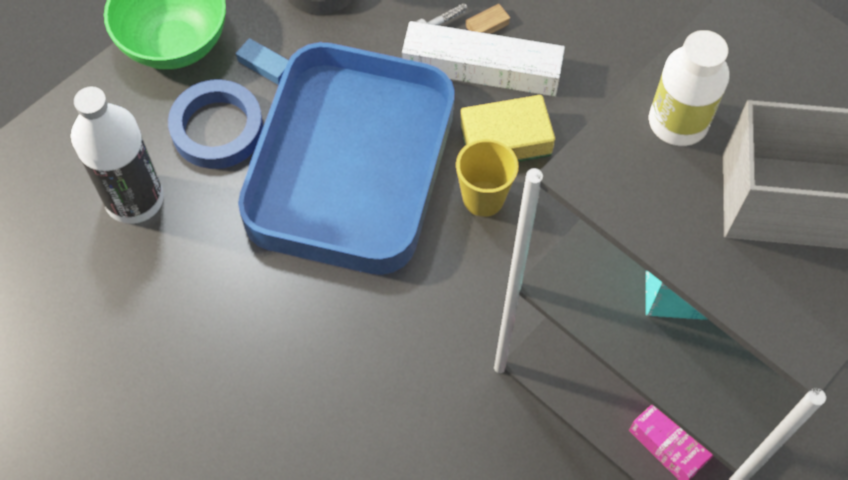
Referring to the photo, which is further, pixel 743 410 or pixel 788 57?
pixel 743 410

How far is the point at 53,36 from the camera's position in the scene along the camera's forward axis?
8.053 feet

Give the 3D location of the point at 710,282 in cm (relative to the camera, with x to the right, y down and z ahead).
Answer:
(20.5, 3.0, 84.3)

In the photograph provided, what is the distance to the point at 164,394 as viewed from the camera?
1240 mm

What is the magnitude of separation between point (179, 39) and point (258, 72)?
0.110 m

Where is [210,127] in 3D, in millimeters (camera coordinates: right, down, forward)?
(-251, -132, 1386)

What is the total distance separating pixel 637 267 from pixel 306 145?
0.467 m

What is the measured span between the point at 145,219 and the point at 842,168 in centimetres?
77.2

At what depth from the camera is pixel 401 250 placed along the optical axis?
4.166 ft

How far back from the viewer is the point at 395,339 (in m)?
1.268

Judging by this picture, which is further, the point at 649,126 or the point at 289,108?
the point at 289,108

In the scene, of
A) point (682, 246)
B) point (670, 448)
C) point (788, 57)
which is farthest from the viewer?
point (670, 448)

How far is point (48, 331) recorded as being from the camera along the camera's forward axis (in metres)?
1.271

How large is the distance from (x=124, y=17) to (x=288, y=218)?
33.4 centimetres

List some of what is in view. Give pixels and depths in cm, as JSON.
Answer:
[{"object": "cup", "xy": [486, 173], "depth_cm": 133.8}, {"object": "bottle", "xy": [690, 89], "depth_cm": 83.3}]

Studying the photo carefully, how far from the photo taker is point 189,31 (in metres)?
1.442

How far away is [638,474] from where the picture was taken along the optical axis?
3.918 ft

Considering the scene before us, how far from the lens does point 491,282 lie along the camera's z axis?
1299 mm
